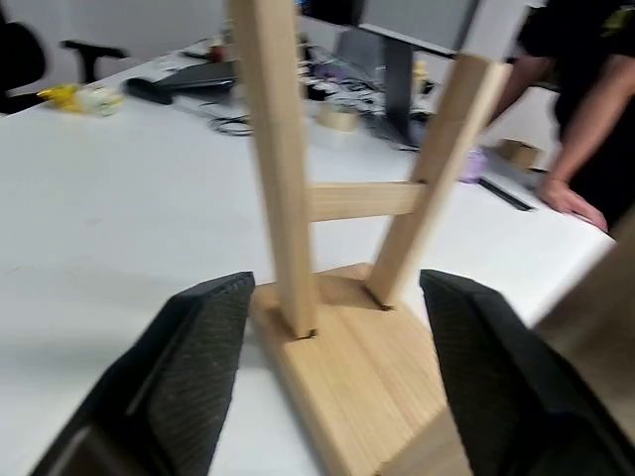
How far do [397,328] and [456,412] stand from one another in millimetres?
188

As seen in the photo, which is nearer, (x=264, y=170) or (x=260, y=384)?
(x=264, y=170)

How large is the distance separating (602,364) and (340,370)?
6.96 inches

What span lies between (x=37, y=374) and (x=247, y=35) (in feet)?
0.767

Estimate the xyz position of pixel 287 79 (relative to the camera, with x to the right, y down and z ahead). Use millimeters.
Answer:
(-19, -81, 137)

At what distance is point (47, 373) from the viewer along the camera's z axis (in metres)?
0.191

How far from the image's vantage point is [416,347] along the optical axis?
0.250 metres

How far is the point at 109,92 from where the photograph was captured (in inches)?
20.02

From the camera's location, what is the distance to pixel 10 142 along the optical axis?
38.4 cm

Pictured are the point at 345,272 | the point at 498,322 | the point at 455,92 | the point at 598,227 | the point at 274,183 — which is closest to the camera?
the point at 498,322

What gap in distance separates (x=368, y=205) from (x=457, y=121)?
0.290 feet

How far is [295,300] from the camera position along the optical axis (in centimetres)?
21.0

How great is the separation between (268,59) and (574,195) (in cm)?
83.3

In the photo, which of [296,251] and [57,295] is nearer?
[296,251]

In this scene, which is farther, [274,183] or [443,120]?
[443,120]

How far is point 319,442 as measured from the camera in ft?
0.633

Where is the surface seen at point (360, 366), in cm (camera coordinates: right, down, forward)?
(2.4, 8.1, 22.6)

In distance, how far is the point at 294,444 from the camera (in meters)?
0.195

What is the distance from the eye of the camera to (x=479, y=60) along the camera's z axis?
0.204 metres

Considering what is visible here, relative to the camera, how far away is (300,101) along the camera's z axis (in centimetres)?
14.5

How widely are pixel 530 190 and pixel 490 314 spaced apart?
0.878 m

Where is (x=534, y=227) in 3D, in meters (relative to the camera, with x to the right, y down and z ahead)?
(0.403, -0.061, 0.593)

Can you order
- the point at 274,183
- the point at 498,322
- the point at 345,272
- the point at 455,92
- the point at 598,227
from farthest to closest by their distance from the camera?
the point at 598,227, the point at 345,272, the point at 455,92, the point at 274,183, the point at 498,322
